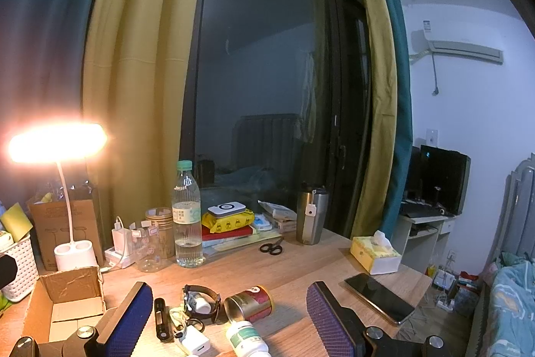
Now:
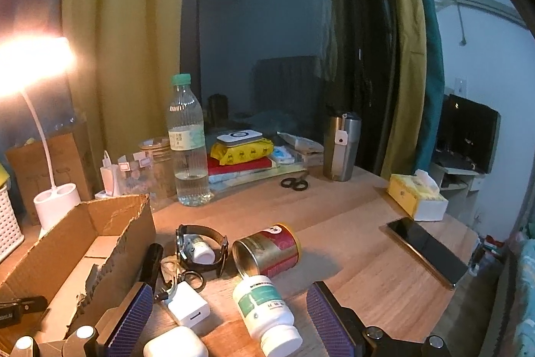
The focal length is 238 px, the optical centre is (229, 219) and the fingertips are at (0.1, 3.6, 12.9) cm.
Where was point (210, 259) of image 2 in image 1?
[207, 310]
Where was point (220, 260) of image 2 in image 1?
[214, 311]
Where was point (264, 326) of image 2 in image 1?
[248, 352]
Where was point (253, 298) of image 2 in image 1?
[240, 336]
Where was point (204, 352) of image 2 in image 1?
out of view
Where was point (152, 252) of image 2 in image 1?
[158, 304]
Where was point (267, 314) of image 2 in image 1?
[250, 345]
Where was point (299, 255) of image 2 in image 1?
[272, 307]
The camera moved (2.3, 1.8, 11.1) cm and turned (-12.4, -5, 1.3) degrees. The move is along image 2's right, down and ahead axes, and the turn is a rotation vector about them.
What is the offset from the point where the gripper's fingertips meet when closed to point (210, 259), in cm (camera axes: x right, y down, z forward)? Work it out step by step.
In image 1: (207, 310)
Lens distortion: too large to triangulate
Estimated depth ≈ 28.1 cm
Right of the camera = (x - centre x) * depth / focal length = (210 - 229) * 28.1 / 238 = -2.2 cm
Down from the camera = (y - centre y) * depth / focal length = (259 - 219) * 28.1 / 238 = 4.7 cm
From the fingertips = (right, down, depth) - fingertips = (-2.2, 4.7, 28.1) - (0.1, 3.6, 12.9) = (-2.3, 1.1, 15.2) cm
Between the fingers? no
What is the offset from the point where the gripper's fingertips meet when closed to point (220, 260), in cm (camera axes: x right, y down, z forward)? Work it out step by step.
In image 1: (214, 311)
Lens distortion: small
Without the rotation = (214, 311) rotated by (12.4, 5, -1.3) degrees = (237, 256)
Shift in x = 237 - 220 = 17 px
Pixels from centre = 237 - 229 = 8 px
Depth = (focal length * move right - pixels from centre * move ahead) / shift = (238 * 2.3 - 8 * 11.1) / 17 = (547.4 - 88.8) / 17 = 458.6 / 17 = 27.0 cm
Right of the camera = (x - centre x) * depth / focal length = (220 - 229) * 27.0 / 238 = -1.0 cm
Down from the camera = (y - centre y) * depth / focal length = (260 - 219) * 27.0 / 238 = 4.7 cm
From the fingertips = (right, down, depth) - fingertips = (-1.0, 4.7, 27.0) - (0.1, 3.6, 12.9) = (-1.1, 1.1, 14.1) cm
Between the fingers? no
